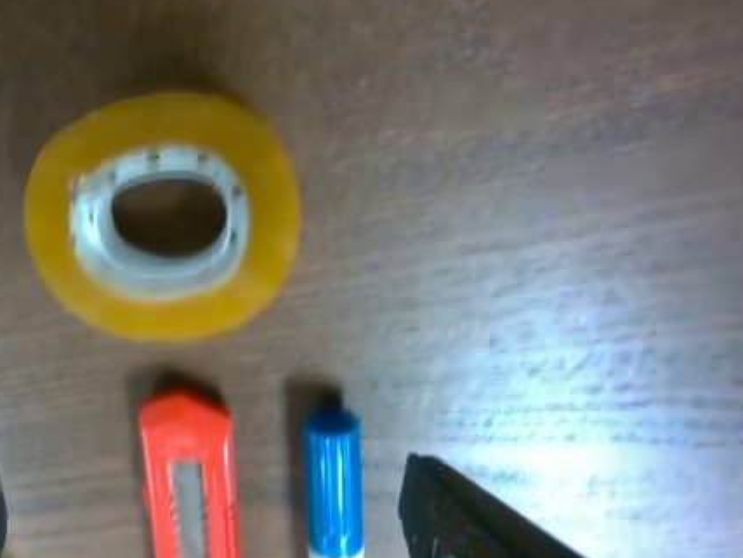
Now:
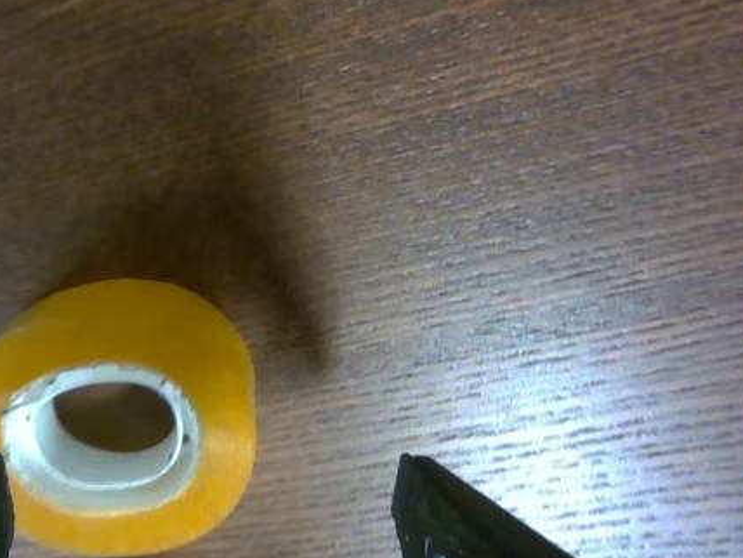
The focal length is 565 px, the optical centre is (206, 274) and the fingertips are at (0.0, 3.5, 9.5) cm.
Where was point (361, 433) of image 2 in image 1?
[391, 246]
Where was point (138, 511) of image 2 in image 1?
[189, 296]
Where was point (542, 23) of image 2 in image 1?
out of view
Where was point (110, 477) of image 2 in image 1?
[163, 270]
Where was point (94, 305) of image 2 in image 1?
[155, 101]
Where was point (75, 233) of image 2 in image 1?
[136, 46]
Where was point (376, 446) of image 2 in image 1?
[404, 260]
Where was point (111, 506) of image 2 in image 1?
[165, 292]
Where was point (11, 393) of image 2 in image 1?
[80, 176]
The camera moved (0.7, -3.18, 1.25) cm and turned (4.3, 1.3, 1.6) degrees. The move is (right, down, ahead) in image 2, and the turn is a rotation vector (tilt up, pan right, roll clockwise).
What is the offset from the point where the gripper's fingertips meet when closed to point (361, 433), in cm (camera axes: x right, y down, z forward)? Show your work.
In image 1: (391, 246)
Lens distortion: small
Corrected for the turn = (391, 246) rotated by (-4.3, -1.3, -1.6) degrees = (376, 284)
Parallax in y = 284 - 433 = -149 px
Pixels from centre = 284 - 274 = 10 px
Depth = (focal length * move down - pixels from centre * move ahead) / parallax = (565 * (-3.18) - 10 * 1.25) / (-149) = (-1796.7 - 12.5) / (-149) = -1809.2 / (-149) = 12.1 cm
Right of the camera = (x - centre x) * depth / focal length = (361 - 206) * 12.1 / 565 = 3.3 cm
Down from the camera = (y - centre y) * depth / focal length = (433 - 274) * 12.1 / 565 = 3.4 cm
Offset = (right, down, depth) - fingertips = (3.3, 3.4, 12.1) - (0.0, 3.5, 9.5) = (3.3, -0.1, 2.6) cm
Would the fingertips close on that exact spot? no
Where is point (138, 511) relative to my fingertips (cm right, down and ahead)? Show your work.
In image 1: (189, 296)
Lens distortion: small
Corrected for the turn = (189, 296) rotated by (-4.3, -1.3, -1.6) degrees = (177, 339)
Parallax in y = 339 - 511 = -172 px
Pixels from centre = 339 - 274 = 65 px
Depth = (focal length * move down - pixels from centre * move ahead) / parallax = (565 * (-3.18) - 65 * 1.25) / (-172) = (-1796.7 - 81.25) / (-172) = -1877.95 / (-172) = 10.9 cm
Right of the camera = (x - centre x) * depth / focal length = (138 - 206) * 10.9 / 565 = -1.3 cm
Down from the camera = (y - centre y) * depth / focal length = (511 - 274) * 10.9 / 565 = 4.6 cm
Offset = (right, down, depth) - fingertips = (-1.3, 4.6, 10.9) - (0.0, 3.5, 9.5) = (-1.3, 1.1, 1.4) cm
Would the fingertips close on that exact spot? maybe
